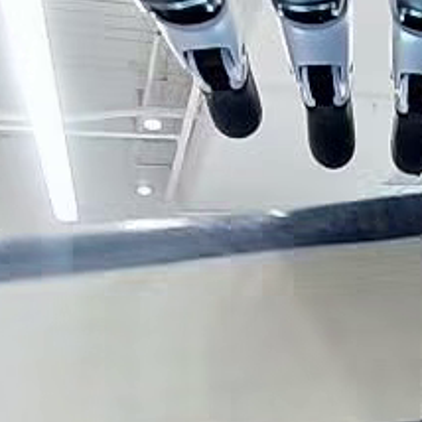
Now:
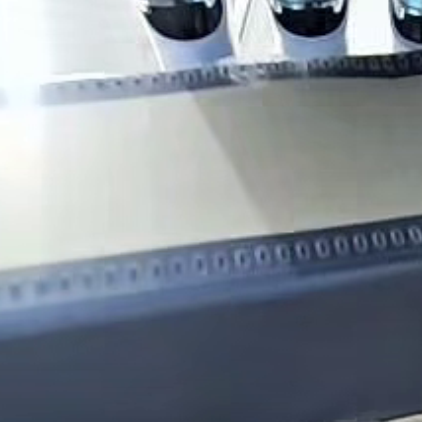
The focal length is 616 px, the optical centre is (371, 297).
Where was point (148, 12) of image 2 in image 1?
on the gripper
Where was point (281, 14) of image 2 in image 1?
on the gripper
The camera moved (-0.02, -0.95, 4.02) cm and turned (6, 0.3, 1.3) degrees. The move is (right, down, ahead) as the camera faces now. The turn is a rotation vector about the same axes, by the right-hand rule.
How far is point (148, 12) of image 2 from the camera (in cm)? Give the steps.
In image 1: it moves with the camera, so can't triangulate
Depth ≈ 10.7 cm
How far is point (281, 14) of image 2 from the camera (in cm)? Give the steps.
In image 1: it moves with the camera, so can't triangulate
Depth ≈ 12.0 cm
